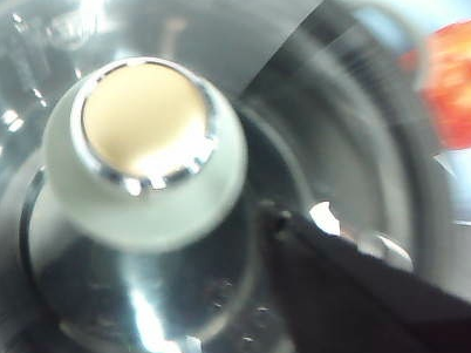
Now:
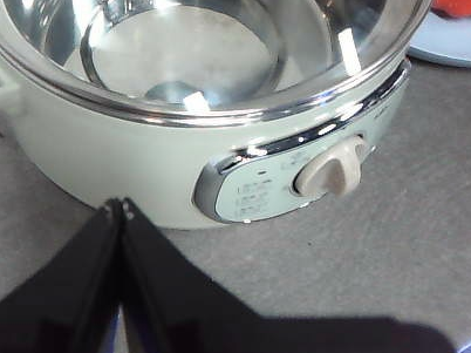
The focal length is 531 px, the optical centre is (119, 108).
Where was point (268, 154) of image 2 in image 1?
out of view
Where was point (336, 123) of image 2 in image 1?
out of view
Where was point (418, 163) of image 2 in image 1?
hidden
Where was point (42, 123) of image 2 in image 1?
out of view
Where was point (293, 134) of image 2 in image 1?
out of view
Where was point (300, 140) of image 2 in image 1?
out of view
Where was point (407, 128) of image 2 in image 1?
hidden
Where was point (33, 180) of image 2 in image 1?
out of view
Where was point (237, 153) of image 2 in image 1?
out of view
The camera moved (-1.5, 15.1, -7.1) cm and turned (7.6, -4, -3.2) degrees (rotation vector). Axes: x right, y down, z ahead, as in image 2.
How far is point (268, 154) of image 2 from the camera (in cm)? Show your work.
Match in image 1: out of view, so can't triangulate
Estimated depth ≈ 23.1 cm
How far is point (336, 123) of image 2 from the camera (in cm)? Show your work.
Match in image 1: out of view, so can't triangulate
Estimated depth ≈ 23.4 cm
